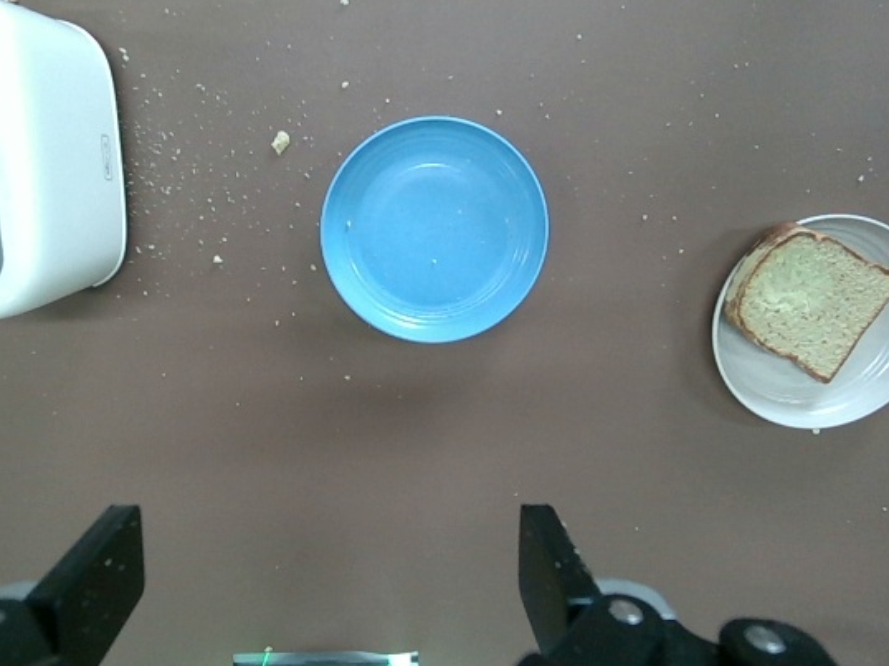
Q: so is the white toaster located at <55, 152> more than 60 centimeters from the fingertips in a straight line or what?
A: no
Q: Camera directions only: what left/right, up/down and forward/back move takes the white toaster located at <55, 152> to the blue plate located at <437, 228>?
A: right: 28.2 centimeters, down: 4.5 centimeters, forward: 12.3 centimeters
